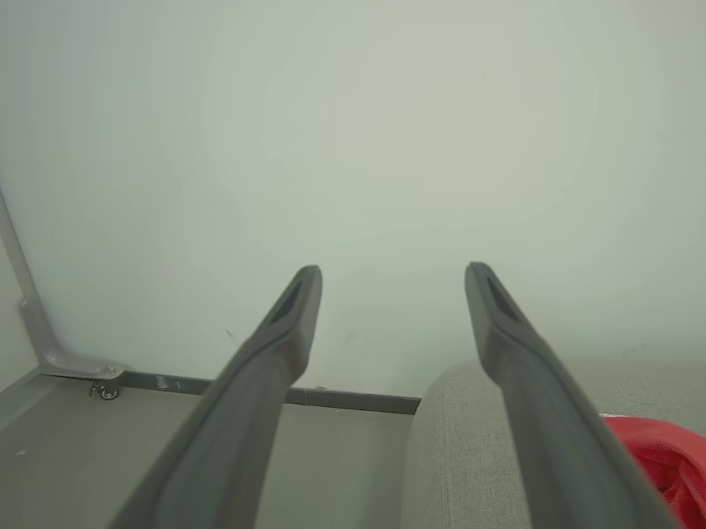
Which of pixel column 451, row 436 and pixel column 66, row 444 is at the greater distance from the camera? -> Between pixel column 451, row 436 and pixel column 66, row 444, the greater distance from the camera belongs to pixel column 66, row 444.
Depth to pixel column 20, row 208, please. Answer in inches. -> Pixel column 20, row 208 appears at a camera distance of 32.2 in.
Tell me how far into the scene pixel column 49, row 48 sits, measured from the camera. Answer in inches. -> The picture puts pixel column 49, row 48 at a depth of 26.8 in.
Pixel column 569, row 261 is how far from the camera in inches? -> The distance between the lens and pixel column 569, row 261 is 24.1 in.
